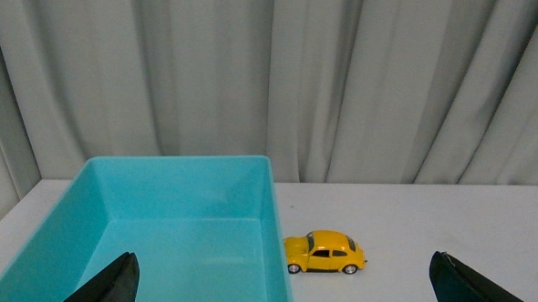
How far is the toy located at (325, 252) displaced sideways from the gripper fingers (cm)? Digits only. Positive means right.
=> 9
Given the gripper's current pointing direction, how far ahead of the fingertips is the toy located at (325, 252) (cm)? Digits only.
=> 25
